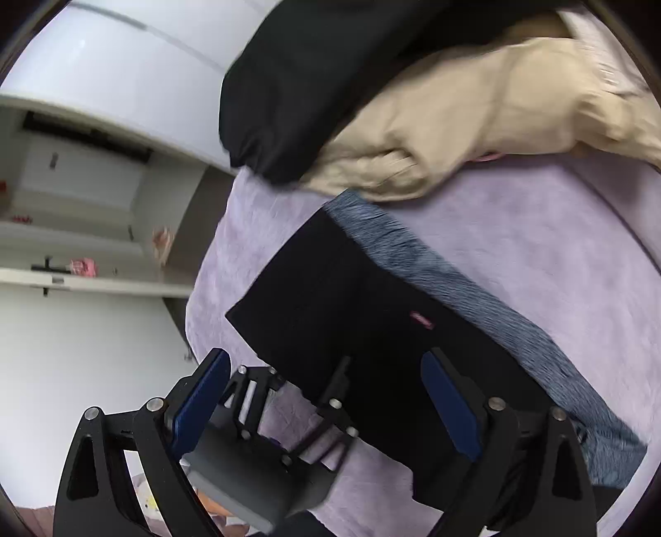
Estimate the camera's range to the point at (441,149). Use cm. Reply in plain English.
In this image, the depth of the point at (441,149) is roughly 16.7 centimeters.
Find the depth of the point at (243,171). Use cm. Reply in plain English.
The point at (243,171) sits 38.0 centimeters from the camera.
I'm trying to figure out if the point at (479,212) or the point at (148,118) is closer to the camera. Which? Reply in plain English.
Of the point at (479,212) and the point at (148,118), the one in front from the camera's view is the point at (479,212).
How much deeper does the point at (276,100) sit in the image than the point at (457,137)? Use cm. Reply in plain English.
The front-to-back separation from the point at (457,137) back to the point at (276,100) is 3.4 centimeters.
